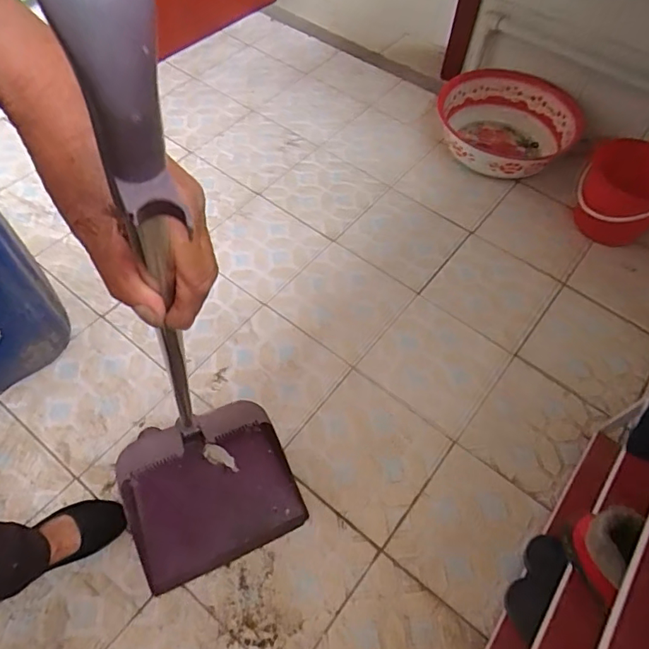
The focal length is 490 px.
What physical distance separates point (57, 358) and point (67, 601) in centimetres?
45.8

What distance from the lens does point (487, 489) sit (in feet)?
2.98

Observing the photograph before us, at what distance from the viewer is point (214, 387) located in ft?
3.29

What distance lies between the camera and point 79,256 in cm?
116.4

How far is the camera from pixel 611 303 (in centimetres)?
113.4

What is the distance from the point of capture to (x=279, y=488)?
2.881ft

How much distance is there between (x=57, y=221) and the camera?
1.21 metres

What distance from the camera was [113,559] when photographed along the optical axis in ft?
2.72

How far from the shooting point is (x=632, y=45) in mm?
1207

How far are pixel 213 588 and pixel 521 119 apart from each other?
141.2 centimetres

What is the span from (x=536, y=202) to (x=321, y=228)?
563 millimetres

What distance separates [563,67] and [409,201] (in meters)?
0.61

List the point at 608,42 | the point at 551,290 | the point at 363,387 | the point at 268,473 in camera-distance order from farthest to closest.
1. the point at 608,42
2. the point at 551,290
3. the point at 363,387
4. the point at 268,473

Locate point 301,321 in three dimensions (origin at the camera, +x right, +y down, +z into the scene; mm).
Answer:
(-51, -8, 1095)

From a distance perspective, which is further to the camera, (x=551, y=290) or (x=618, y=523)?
(x=551, y=290)

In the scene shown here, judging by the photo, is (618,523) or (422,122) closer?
(618,523)

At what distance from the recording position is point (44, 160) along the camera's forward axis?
0.812 ft

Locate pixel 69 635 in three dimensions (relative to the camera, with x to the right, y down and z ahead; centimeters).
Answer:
(-39.6, 48.2, 76.6)

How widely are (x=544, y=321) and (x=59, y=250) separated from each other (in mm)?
1137

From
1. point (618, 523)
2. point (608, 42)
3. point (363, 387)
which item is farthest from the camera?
point (608, 42)

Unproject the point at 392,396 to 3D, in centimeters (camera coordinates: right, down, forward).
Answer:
(13.8, 14.7, 100.4)

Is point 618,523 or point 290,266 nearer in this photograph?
point 618,523

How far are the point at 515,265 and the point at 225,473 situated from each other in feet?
2.67
